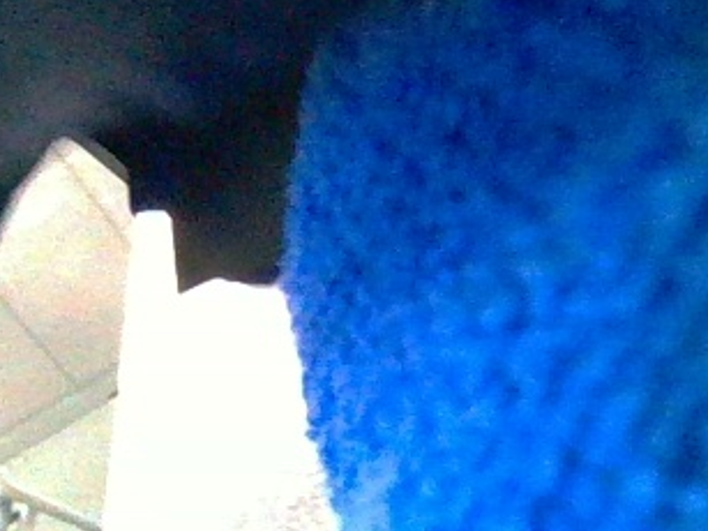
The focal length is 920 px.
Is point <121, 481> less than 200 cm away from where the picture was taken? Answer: Yes
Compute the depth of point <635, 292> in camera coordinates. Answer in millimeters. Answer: 62
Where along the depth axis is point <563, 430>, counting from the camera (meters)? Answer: 0.064
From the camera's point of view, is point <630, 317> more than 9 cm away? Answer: No
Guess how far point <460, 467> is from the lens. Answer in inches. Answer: 2.8
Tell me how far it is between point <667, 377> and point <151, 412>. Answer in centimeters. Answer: 81.2
